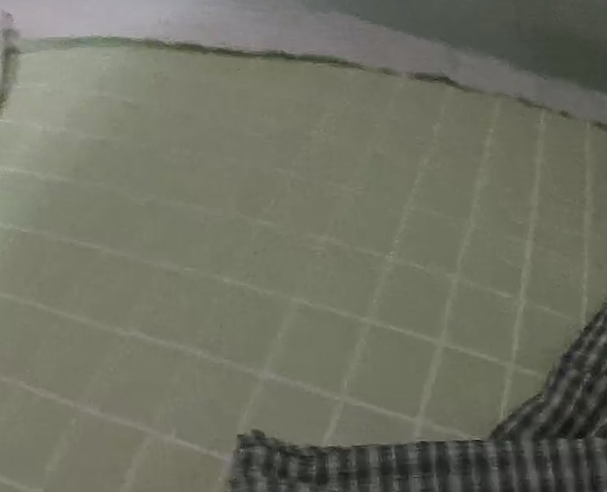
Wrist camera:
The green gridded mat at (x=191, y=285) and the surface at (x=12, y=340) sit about 9.9 centimeters from each other.
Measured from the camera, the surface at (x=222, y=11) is 50.6 centimeters away.
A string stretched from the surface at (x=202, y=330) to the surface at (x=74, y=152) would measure 18.0 centimeters.
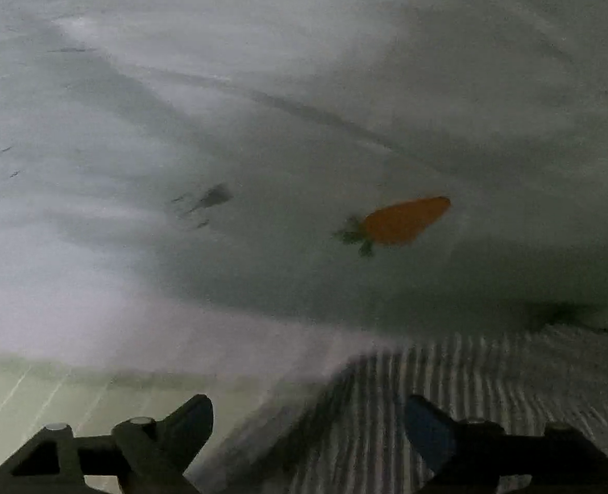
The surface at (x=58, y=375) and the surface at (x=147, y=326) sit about 8.5 centimeters from each other.
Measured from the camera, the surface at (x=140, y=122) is 23.1 centimeters away.
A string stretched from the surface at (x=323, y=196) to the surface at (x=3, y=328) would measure 30.0 centimeters.
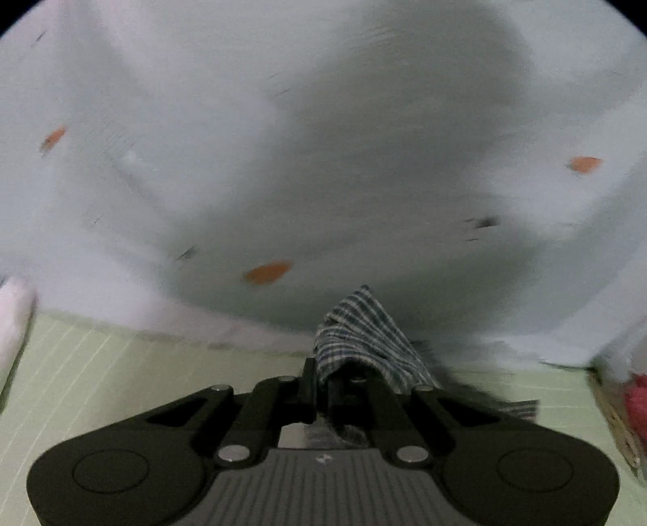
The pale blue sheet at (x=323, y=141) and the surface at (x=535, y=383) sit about 57.4 centimeters from each other.
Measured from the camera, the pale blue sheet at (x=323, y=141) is 34.8 centimeters away.
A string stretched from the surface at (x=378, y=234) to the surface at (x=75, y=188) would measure 51.5 centimeters.
